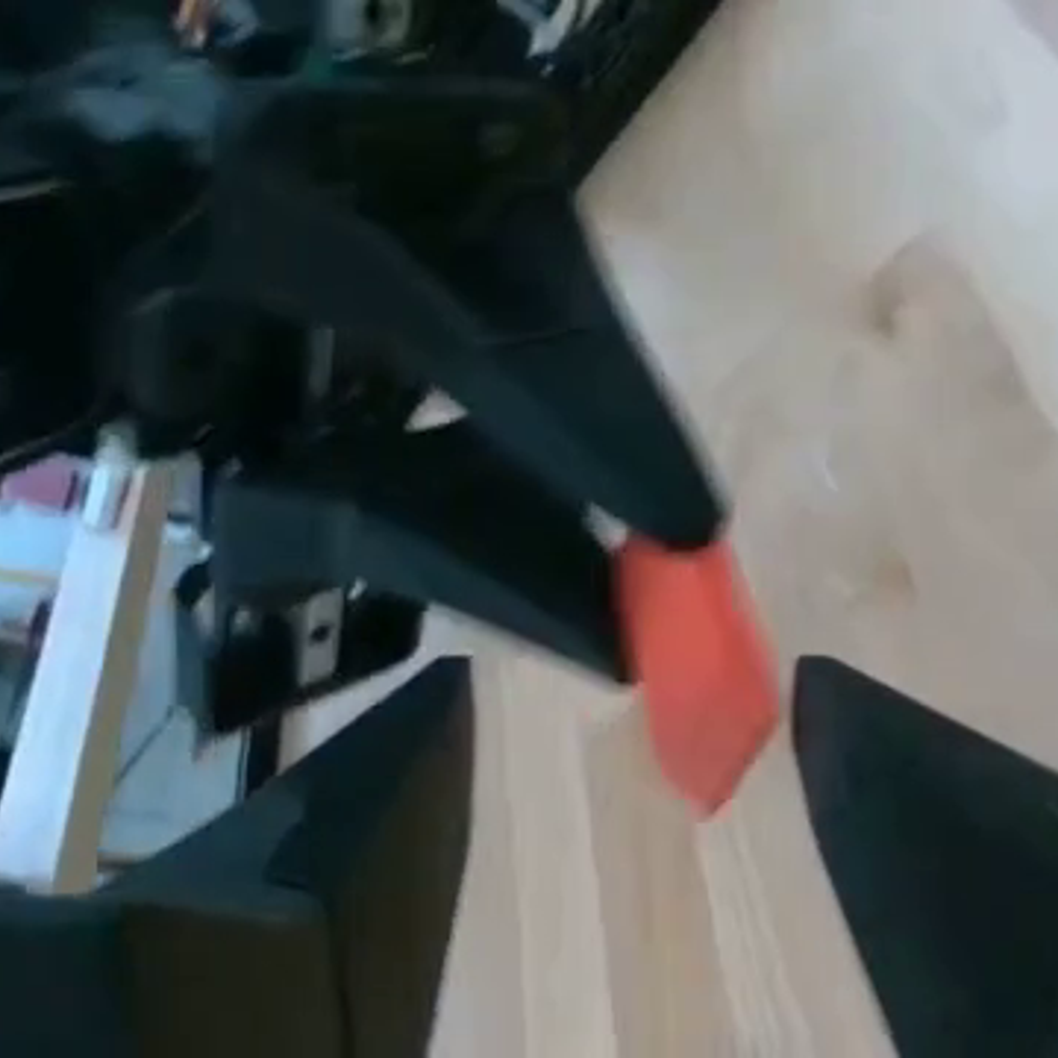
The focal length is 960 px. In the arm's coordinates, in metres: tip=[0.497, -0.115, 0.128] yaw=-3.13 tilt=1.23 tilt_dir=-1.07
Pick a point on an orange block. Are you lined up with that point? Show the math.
Orange block: pixel (697, 645)
Spot straight below the gripper: (683, 719)
Gap right in the picture ≈ 0.005 m
Gap up in the picture ≈ 0.007 m
Picture right, in the arm's axes = (cos(yaw), sin(yaw)) = (cos(-3.13), sin(-3.13)) = (-1.000, -0.012)
Picture up, in the arm's axes = (-sin(yaw), cos(yaw)) = (0.012, -1.000)
Move = gap right × picture right + gap up × picture up = 0.005 × (-1.000, -0.012) + 0.007 × (0.012, -1.000) = (-0.005, -0.007) m
Target = tip + move = (0.497, -0.115) + (-0.005, -0.007) = (0.492, -0.122) m
Distance to move = √((-0.005)² + (-0.007)²) = 0.009 m
Lined up (within 0.02 m)? 0.009 < 0.02, so yes
